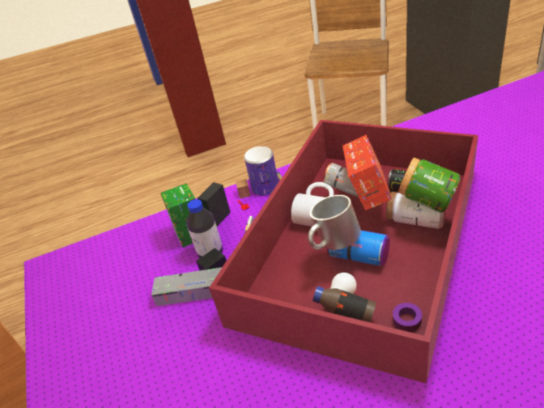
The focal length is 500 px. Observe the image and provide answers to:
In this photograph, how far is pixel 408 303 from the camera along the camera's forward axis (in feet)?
3.109

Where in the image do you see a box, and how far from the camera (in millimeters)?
(183,286), 1057 millimeters

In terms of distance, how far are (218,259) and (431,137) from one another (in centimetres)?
59.0

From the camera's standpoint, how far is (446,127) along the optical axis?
142.0 cm

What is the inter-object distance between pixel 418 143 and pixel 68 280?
89.8cm

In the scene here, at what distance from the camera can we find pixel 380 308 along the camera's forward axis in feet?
3.193

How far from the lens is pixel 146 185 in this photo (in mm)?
2877

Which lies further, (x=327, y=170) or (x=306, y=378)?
(x=327, y=170)

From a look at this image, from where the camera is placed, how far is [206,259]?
110.8cm

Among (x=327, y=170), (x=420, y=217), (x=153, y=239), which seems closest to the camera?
(x=420, y=217)

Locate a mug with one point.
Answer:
(336,227)

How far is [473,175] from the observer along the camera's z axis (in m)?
1.239

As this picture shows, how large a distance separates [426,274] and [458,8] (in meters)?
1.839

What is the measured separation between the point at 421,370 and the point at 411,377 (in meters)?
0.034

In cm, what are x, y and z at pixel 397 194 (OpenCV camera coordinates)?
(28.4, -2.1, 111.8)

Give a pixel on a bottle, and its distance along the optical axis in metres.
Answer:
(202, 229), 1.099 metres

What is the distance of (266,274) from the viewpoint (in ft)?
3.582

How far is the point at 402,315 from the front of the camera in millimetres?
953

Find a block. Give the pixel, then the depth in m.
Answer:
(211, 260), 1.104 m

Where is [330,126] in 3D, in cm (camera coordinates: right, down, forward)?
(15.5, -20.4, 131.6)

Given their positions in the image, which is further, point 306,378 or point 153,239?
point 153,239
